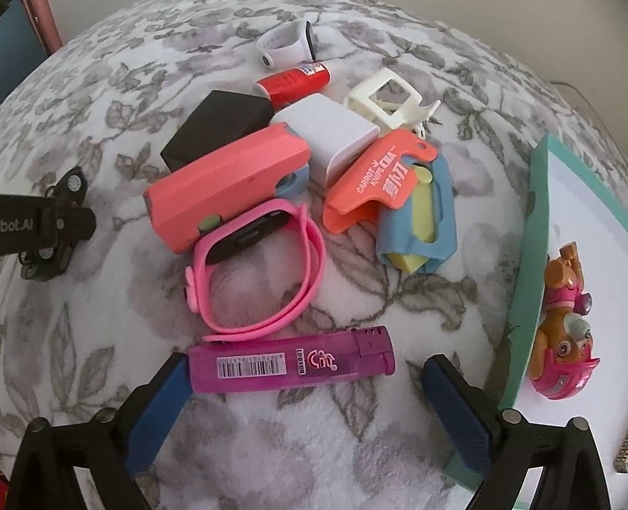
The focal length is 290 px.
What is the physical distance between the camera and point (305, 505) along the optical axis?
0.084m

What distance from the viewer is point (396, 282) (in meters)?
0.127

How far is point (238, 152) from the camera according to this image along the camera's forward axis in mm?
103

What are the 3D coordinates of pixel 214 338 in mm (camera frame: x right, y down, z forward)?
(-38, 32, 102)

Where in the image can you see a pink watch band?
(255,271)

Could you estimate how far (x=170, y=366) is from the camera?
8.9 cm

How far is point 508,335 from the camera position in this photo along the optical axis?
4.28 inches

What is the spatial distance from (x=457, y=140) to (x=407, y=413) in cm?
17.2

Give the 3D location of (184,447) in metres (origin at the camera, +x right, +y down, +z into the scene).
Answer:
(-0.055, 0.081, 0.091)

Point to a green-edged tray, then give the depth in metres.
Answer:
[532, 234], 0.125 metres

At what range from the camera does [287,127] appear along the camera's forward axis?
111 millimetres

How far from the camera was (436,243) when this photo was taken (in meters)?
0.116

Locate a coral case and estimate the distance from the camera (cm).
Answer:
(227, 188), 10.2 cm

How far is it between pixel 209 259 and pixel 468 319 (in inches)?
4.81

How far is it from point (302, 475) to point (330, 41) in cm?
32.0

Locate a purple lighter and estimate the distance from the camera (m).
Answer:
[292, 361], 0.101 m

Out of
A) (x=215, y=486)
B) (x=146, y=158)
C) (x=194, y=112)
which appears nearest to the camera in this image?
(x=215, y=486)

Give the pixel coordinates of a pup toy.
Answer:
[565,317]

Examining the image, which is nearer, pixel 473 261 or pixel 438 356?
pixel 438 356

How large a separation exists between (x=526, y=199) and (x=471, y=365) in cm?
12.5

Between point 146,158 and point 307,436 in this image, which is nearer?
point 307,436

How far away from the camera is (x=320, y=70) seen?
0.554ft

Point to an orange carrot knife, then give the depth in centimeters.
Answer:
[375,178], 12.3 centimeters
